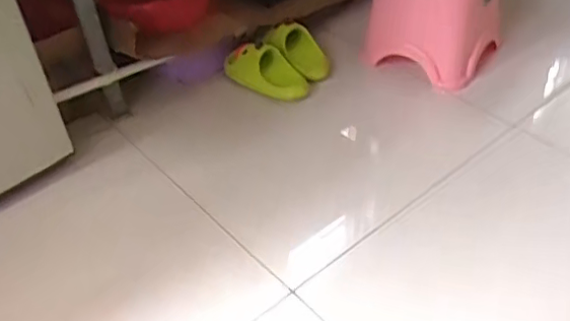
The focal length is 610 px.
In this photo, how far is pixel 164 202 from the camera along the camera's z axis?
104.7 cm

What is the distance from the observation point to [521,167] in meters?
1.005

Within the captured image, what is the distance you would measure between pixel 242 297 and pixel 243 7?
566 millimetres

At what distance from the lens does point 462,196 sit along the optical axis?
40.46 inches

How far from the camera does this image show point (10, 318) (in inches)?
37.35

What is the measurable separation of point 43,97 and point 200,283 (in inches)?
16.67

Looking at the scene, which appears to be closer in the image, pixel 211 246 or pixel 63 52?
pixel 211 246

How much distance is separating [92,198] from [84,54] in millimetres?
320

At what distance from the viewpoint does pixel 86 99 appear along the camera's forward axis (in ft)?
4.008

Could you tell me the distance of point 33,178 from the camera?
1.135 meters

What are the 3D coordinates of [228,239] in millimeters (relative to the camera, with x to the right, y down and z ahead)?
(-94, 131, 1016)

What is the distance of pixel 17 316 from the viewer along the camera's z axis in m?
0.952

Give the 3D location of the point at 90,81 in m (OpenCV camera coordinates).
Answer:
(-0.370, -0.150, 1.162)

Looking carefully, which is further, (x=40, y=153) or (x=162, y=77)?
(x=162, y=77)

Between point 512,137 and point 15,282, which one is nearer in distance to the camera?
point 15,282

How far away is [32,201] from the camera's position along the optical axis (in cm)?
102.9

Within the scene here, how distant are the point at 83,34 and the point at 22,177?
0.288 m

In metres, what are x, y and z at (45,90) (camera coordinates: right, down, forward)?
(-0.411, -0.119, 1.045)

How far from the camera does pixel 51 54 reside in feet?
3.911

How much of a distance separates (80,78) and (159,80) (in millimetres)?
160

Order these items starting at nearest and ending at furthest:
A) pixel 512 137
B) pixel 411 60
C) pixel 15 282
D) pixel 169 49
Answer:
pixel 15 282, pixel 512 137, pixel 411 60, pixel 169 49

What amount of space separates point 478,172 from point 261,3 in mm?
507

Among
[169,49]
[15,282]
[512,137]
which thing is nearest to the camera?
[15,282]
